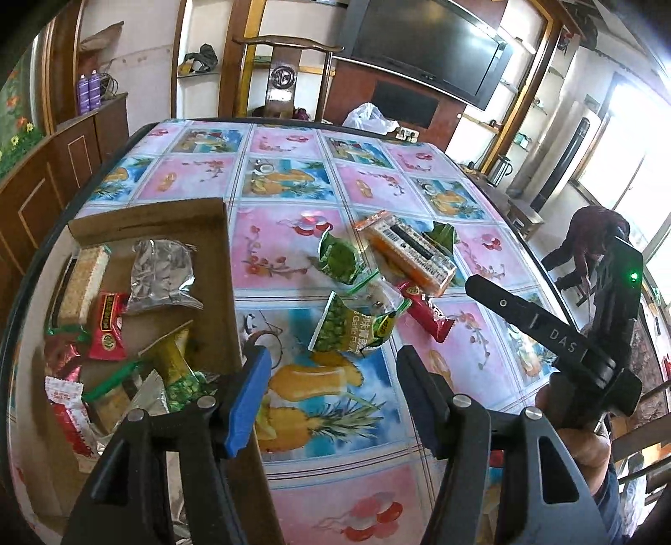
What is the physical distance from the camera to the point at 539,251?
2.067 meters

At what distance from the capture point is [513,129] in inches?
64.07

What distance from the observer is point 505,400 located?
20.5cm

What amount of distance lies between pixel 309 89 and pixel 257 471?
1.699m

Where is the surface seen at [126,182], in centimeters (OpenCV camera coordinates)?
(-31.4, -15.1, 27.2)

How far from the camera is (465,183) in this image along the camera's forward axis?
19.23 inches

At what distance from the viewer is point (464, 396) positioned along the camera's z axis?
7.4cm

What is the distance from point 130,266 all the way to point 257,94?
1442mm

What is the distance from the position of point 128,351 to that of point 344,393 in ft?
0.573

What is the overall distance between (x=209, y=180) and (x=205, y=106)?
4.198ft

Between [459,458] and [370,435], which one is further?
[370,435]

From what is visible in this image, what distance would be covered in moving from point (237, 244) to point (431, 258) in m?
0.214

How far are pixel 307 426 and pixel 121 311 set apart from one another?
0.568ft

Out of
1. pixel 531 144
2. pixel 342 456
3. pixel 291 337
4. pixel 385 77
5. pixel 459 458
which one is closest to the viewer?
pixel 459 458

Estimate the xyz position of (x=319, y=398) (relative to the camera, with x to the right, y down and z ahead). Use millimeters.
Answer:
(-11, 86, 178)

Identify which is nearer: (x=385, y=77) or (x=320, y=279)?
(x=320, y=279)

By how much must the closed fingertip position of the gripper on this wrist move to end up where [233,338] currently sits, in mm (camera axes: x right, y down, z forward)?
(-70, 4, 36)

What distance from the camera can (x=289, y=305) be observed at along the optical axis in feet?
0.731

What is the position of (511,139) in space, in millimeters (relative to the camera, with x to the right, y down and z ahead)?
(1654, -1332, 1703)

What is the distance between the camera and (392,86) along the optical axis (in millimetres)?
1280

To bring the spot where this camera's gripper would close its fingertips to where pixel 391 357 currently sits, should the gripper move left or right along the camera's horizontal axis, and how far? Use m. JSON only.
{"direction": "right", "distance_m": 0.050}

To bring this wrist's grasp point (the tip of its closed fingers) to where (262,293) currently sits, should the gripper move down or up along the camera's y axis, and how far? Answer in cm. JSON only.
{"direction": "up", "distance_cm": 2.5}

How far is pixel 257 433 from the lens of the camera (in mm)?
150

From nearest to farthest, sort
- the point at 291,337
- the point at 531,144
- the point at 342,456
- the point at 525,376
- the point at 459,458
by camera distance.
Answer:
the point at 459,458, the point at 342,456, the point at 291,337, the point at 525,376, the point at 531,144

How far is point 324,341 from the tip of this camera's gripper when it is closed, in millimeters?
65

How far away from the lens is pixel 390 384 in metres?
0.197

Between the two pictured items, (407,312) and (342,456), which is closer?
(342,456)
